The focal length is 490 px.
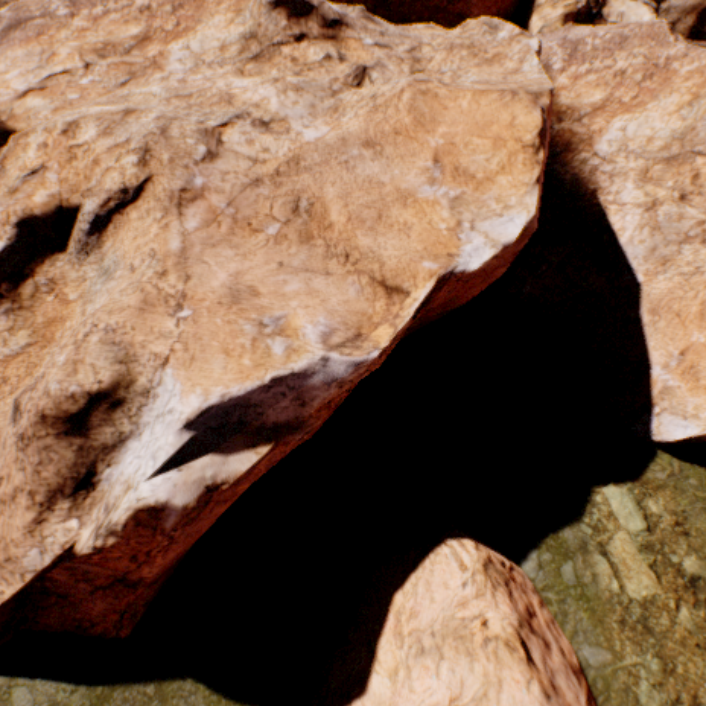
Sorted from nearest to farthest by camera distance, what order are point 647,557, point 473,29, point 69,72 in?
point 647,557 < point 69,72 < point 473,29

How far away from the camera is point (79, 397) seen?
13.0 m

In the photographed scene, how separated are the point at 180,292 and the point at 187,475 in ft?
19.2

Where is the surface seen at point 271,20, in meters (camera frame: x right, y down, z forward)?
(-4.92, -19.80, 29.74)

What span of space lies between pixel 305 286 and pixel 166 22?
25927mm

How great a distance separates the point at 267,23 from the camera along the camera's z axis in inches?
1173

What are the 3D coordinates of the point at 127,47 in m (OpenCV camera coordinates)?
(-13.76, -18.46, 30.09)

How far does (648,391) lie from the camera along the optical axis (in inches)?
913

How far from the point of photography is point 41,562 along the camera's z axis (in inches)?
476

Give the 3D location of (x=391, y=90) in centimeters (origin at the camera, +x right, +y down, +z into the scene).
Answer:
(174, -1202, 2281)

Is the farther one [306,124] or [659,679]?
[306,124]

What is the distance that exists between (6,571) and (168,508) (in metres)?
4.99

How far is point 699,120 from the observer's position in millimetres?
28923

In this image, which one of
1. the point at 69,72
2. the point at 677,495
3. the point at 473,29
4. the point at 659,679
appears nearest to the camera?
the point at 659,679

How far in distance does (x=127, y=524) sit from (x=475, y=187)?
1669cm

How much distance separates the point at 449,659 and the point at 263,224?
1603 centimetres

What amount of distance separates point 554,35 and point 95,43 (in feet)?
110

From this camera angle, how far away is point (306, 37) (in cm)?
2974

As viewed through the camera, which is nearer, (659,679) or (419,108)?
(659,679)

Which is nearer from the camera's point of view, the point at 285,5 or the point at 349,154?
the point at 349,154

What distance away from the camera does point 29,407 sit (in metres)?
13.0

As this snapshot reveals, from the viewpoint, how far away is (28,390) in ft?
44.9

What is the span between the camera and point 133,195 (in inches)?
726
